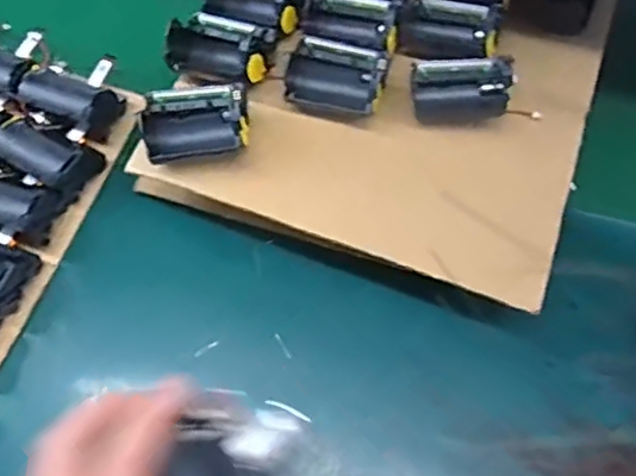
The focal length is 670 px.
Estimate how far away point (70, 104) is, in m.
0.516
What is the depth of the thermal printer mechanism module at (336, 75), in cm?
48.7
